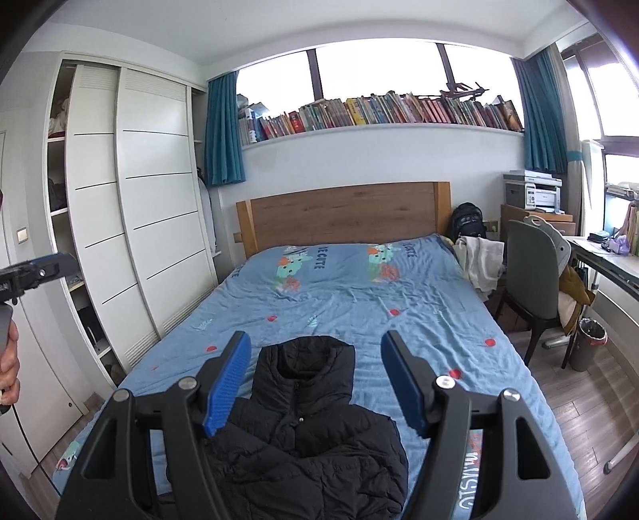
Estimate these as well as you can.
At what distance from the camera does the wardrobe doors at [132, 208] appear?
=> Estimated at 1.086 m.
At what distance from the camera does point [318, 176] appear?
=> Estimated at 1.673 m.
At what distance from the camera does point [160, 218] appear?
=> Estimated at 1.323 m.
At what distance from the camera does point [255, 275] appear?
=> Estimated at 1.541 m.
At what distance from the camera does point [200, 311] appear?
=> Estimated at 1.236 m.
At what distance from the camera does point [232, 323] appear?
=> Estimated at 1.089 m.
